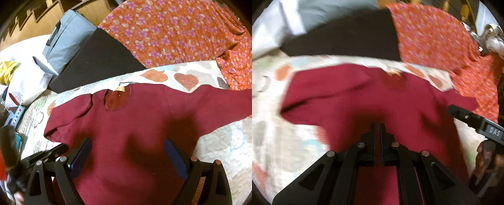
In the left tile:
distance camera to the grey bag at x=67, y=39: 12.9 inches
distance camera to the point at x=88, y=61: 15.7 inches
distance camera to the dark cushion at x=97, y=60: 15.3 inches
